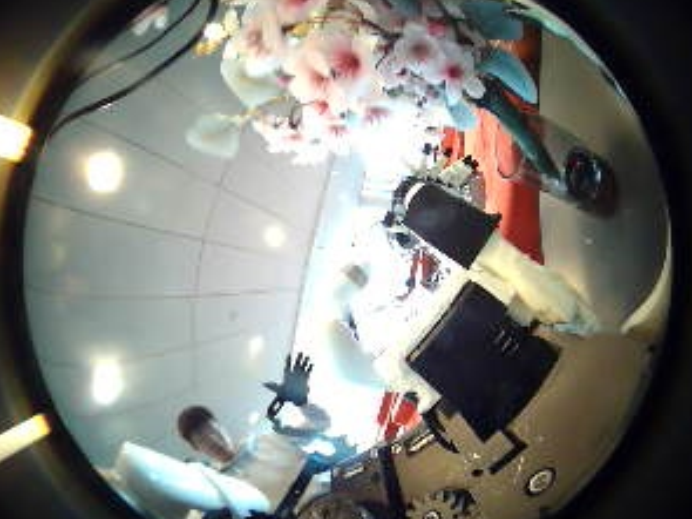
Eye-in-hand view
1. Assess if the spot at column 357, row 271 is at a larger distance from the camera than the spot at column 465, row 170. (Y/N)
Y.
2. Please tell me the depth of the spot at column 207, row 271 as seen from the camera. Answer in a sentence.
In camera coordinates, the spot at column 207, row 271 has a depth of 163.8 centimeters.
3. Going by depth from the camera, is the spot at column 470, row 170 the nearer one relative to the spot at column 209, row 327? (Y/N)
Y.
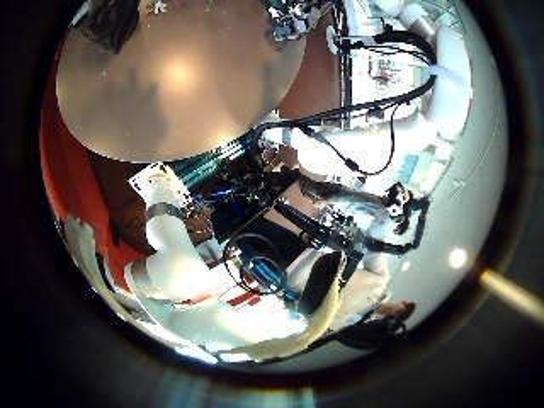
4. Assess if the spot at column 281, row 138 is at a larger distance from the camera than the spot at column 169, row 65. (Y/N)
Y.
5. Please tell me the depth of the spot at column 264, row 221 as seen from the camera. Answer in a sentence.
In camera coordinates, the spot at column 264, row 221 has a depth of 75.4 centimeters.
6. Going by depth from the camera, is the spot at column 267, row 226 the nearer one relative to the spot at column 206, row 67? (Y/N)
N.
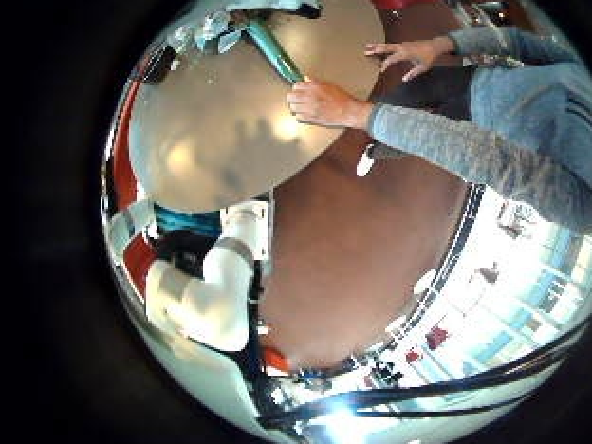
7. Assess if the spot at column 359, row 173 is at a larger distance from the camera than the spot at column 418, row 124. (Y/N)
Y.
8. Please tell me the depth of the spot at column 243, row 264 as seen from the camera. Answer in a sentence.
In camera coordinates, the spot at column 243, row 264 has a depth of 28.1 centimeters.
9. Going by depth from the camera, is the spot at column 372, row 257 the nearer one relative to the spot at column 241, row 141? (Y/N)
N.
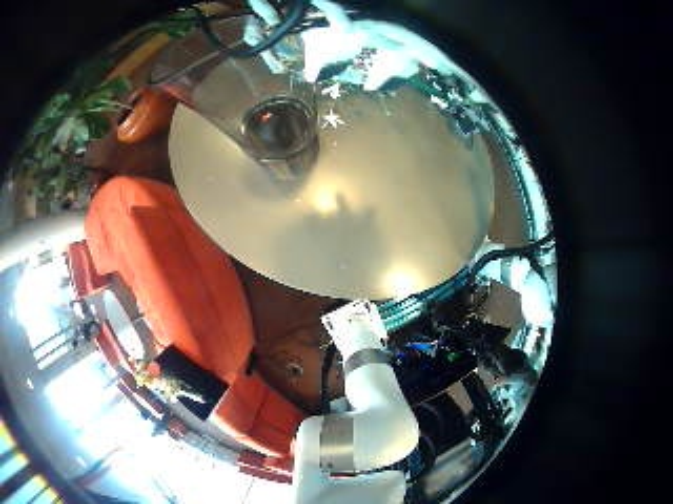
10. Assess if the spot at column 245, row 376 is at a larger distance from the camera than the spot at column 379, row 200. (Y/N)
Y.
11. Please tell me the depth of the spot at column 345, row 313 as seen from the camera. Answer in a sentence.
In camera coordinates, the spot at column 345, row 313 has a depth of 36.3 centimeters.
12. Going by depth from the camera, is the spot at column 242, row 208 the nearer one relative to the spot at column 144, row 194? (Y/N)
Y.
